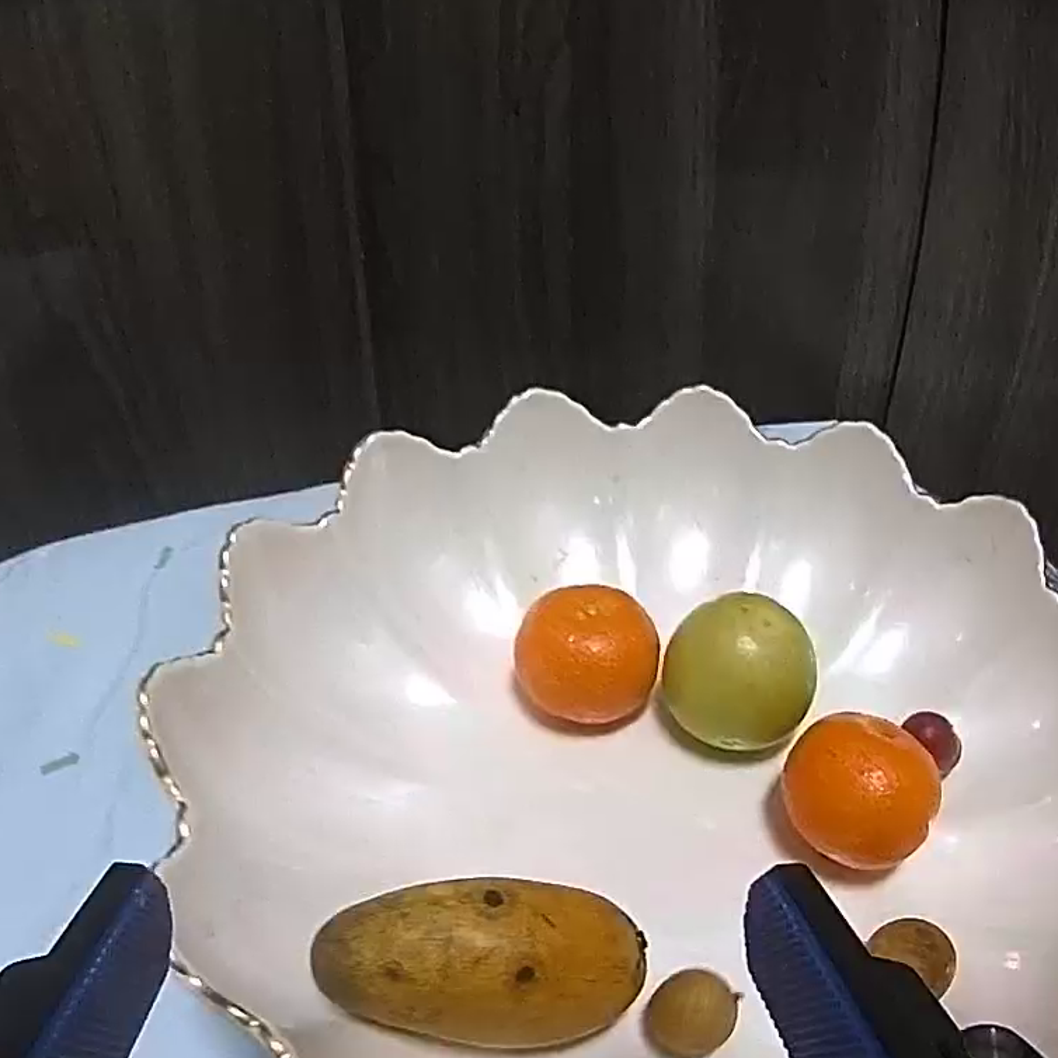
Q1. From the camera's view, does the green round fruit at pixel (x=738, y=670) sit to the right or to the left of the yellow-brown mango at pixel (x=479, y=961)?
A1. right

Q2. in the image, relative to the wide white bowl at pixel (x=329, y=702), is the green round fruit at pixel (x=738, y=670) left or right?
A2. right

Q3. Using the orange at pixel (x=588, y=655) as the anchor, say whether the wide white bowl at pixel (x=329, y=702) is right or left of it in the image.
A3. left

